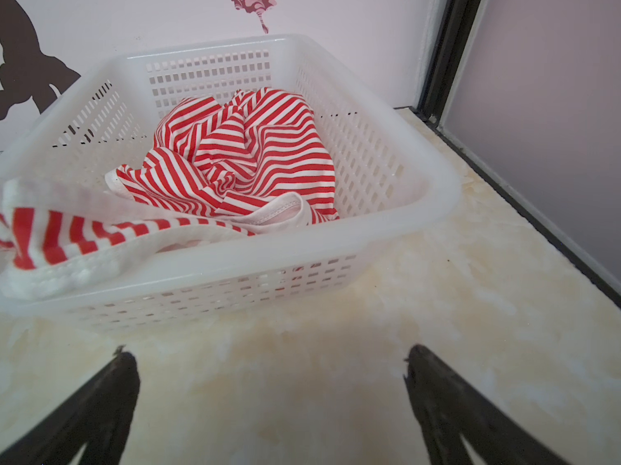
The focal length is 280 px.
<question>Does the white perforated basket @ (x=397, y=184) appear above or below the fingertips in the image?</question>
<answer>above</answer>
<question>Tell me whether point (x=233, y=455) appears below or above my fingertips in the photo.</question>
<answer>below</answer>
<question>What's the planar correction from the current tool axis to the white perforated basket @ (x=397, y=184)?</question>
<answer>right by 7.6 centimeters, up by 2.4 centimeters</answer>
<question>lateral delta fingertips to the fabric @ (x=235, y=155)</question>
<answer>left by 4.0 centimeters</answer>
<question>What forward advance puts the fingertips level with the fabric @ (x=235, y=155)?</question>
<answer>around 19.3 centimeters</answer>
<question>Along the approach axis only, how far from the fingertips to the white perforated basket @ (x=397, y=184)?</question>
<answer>around 10.1 centimeters</answer>
